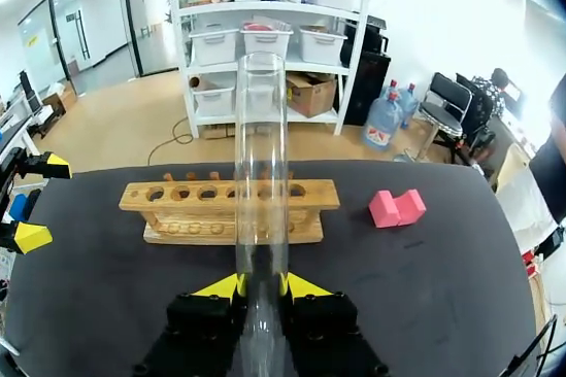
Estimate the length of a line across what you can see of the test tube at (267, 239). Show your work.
Actual size ≈ 2.3 cm
Endpoints: (236, 239), (287, 239)
Apparent size = 287 - 236 = 51 px
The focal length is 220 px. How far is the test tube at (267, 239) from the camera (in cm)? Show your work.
Distance = focal length × actual size / apparent size = 220 × 2.3 / 51 = 9.9 cm
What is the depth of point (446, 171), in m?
0.39
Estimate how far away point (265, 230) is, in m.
0.10
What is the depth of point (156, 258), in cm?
25.5
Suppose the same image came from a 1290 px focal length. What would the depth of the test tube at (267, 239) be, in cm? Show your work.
Distance = focal length × actual size / apparent size = 1290 × 2.3 / 51 = 58.2 cm
